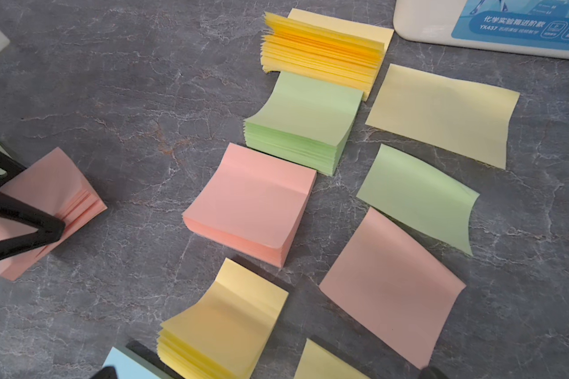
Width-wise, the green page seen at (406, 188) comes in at 0.046 metres.
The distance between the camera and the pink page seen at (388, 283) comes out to 0.206 metres.
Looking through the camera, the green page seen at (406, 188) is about 0.228 metres away.
